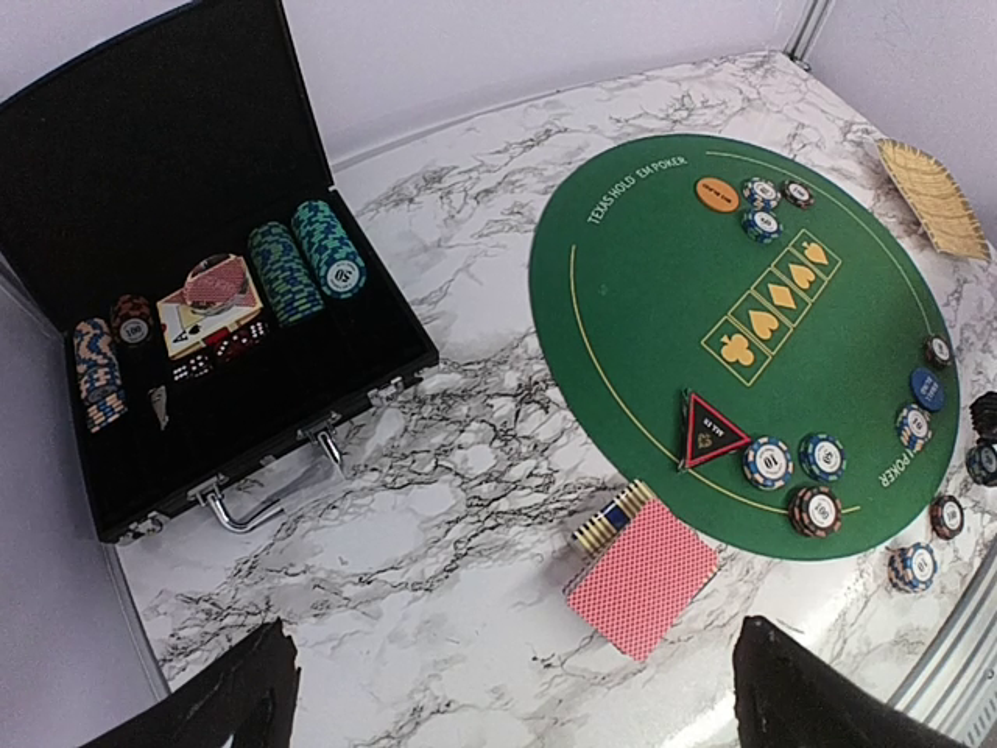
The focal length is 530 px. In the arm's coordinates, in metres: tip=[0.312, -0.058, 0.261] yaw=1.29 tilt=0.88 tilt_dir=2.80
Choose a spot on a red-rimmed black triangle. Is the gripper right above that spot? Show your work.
Red-rimmed black triangle: at (714, 435)
Where the gripper would land: (489, 633)
Offset right in the picture ≈ 0.170 m
Offset up in the picture ≈ 0.135 m
Picture right, in the arm's axes = (cos(yaw), sin(yaw)) = (cos(1.29), sin(1.29)) = (0.277, 0.961)
Picture up, in the arm's axes = (-sin(yaw), cos(yaw)) = (-0.961, 0.277)
Move = offset right × picture right + offset up × picture up = 0.170 × (0.277, 0.961) + 0.135 × (-0.961, 0.277) = (-0.083, 0.201) m
Goal = tip + move = (0.312, -0.058) + (-0.083, 0.201) = (0.229, 0.143) m
Length of the move = √((-0.083)² + 0.201²) = 0.217 m
Lined up (within 0.02 m)? 0.217 ≥ 0.02, so no
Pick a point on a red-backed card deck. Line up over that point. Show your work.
Red-backed card deck: at (642, 583)
Where the gripper would land: (489, 633)
Offset right in the picture ≈ 0.095 m
Offset up in the picture ≈ 0.028 m
Picture right, in the arm's axes = (cos(yaw), sin(yaw)) = (cos(1.29), sin(1.29)) = (0.277, 0.961)
Picture up, in the arm's axes = (-sin(yaw), cos(yaw)) = (-0.961, 0.277)
Move = offset right × picture right + offset up × picture up = 0.095 × (0.277, 0.961) + 0.028 × (-0.961, 0.277) = (-0.001, 0.099) m
Goal = tip + move = (0.312, -0.058) + (-0.001, 0.099) = (0.311, 0.041) m
Length of the move = √((-0.001)² + 0.099²) = 0.099 m
Already lined up (within 0.02 m)? 0.099 ≥ 0.02, so no
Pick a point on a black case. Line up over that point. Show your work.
Black case: at (172, 141)
Where the gripper would land: (489, 633)
Offset right in the picture ≈ -0.257 m
Offset up in the picture ≈ 0.329 m
Picture right, in the arm's axes = (cos(yaw), sin(yaw)) = (cos(1.29), sin(1.29)) = (0.277, 0.961)
Picture up, in the arm's axes = (-sin(yaw), cos(yaw)) = (-0.961, 0.277)
Move = offset right × picture right + offset up × picture up = -0.257 × (0.277, 0.961) + 0.329 × (-0.961, 0.277) = (-0.387, -0.156) m
Goal = tip + move = (0.312, -0.058) + (-0.387, -0.156) = (-0.075, -0.214) m
Length of the move = √((-0.387)² + (-0.156)²) = 0.417 m
Already lined up (within 0.02 m)? 0.417 ≥ 0.02, so no
